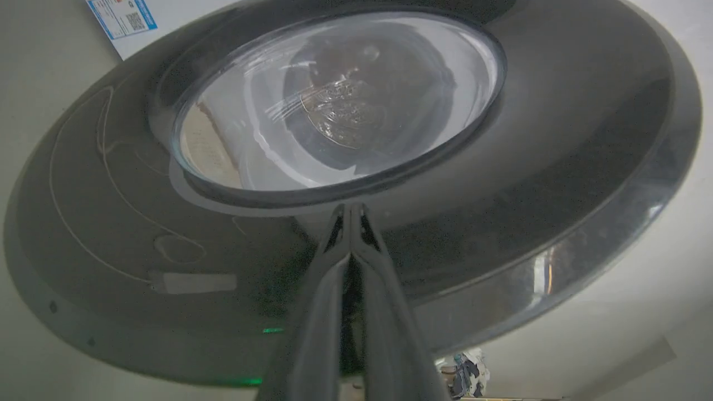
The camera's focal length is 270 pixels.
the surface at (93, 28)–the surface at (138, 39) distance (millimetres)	73
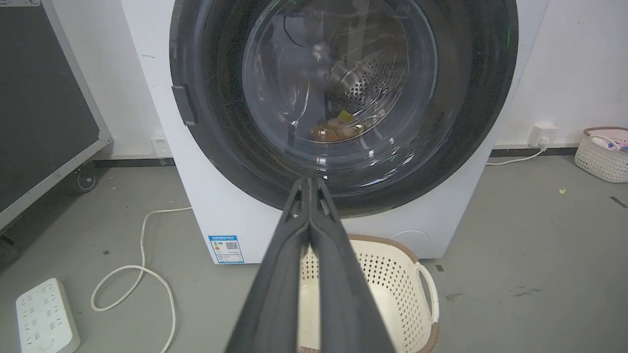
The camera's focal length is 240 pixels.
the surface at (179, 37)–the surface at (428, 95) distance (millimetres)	393
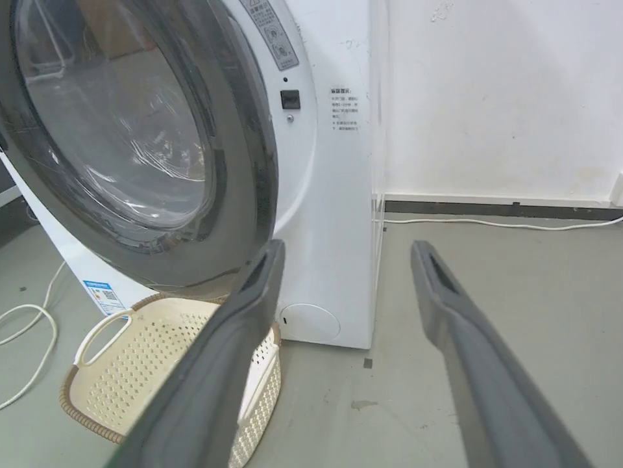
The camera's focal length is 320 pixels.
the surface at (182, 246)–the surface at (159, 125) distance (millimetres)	178
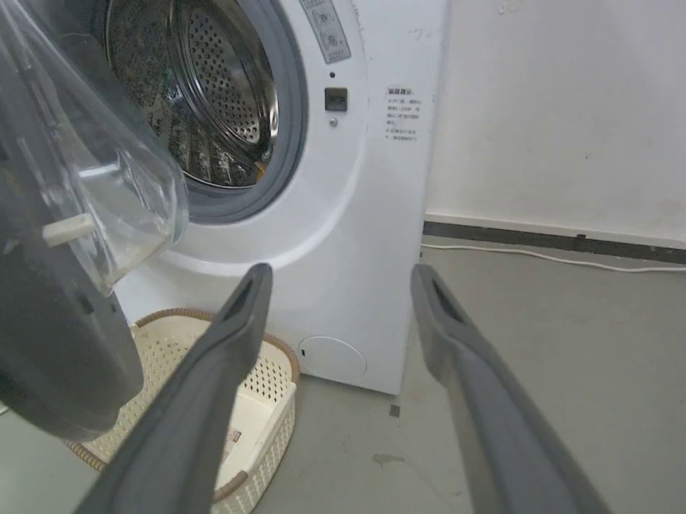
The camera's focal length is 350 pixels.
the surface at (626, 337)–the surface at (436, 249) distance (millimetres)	445
